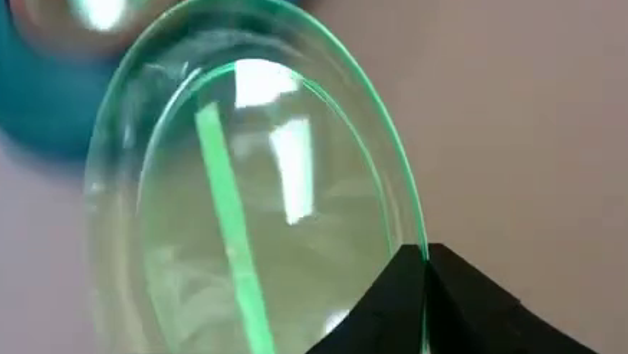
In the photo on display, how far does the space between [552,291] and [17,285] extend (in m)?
0.30

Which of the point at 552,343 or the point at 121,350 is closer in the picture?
the point at 552,343

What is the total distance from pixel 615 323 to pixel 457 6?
0.15 meters

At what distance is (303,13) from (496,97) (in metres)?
0.11

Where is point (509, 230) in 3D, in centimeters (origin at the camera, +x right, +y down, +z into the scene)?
(8.0, 2.2, 18.2)

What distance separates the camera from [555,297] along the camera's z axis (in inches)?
6.65

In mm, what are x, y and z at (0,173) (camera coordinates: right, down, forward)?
(-204, -2, 334)

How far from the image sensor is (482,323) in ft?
0.21

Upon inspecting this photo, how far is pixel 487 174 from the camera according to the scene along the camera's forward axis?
0.624 feet

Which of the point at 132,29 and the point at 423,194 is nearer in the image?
the point at 423,194

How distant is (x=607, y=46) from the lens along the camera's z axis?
17.8cm

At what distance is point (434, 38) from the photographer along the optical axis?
214 mm

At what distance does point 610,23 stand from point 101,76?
0.825ft

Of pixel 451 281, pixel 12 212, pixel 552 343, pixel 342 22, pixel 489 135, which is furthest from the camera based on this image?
pixel 12 212

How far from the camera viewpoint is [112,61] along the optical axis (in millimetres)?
262

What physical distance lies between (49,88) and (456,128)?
0.744 ft

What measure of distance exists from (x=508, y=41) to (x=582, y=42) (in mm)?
31

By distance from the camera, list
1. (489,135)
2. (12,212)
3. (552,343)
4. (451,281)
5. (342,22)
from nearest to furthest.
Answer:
(552,343) < (451,281) < (489,135) < (342,22) < (12,212)

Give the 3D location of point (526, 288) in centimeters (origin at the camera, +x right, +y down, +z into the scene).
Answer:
(8.4, 4.4, 17.4)

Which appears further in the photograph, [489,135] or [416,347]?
[489,135]

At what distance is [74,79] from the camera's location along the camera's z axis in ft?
0.90

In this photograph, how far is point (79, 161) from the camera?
28.4 centimetres

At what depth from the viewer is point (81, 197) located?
296 mm
